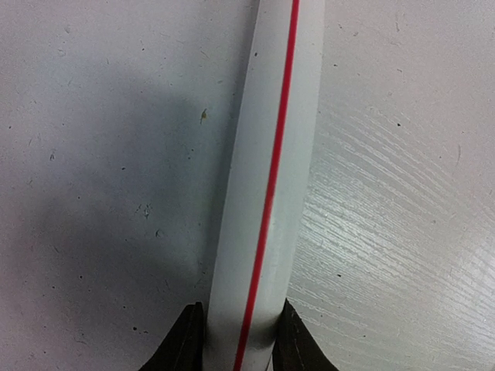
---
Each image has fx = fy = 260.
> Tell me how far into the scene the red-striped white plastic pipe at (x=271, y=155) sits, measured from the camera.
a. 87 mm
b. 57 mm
a
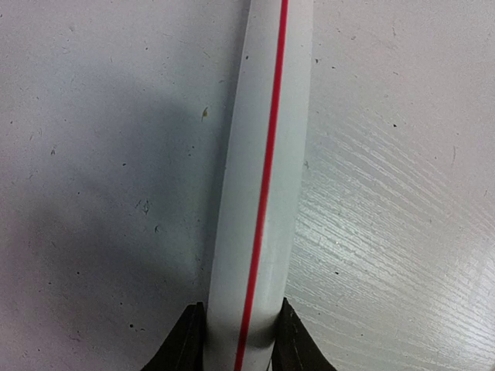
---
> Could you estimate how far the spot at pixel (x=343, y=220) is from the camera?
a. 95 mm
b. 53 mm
a
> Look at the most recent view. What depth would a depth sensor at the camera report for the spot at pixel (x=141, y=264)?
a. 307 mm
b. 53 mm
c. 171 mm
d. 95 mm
d
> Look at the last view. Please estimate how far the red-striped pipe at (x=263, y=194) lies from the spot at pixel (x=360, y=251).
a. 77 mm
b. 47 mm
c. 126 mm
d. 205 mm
b
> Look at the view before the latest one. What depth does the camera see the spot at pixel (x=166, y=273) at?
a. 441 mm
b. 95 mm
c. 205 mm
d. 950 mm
b
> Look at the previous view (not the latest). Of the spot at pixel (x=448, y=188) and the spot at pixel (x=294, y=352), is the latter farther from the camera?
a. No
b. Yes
a
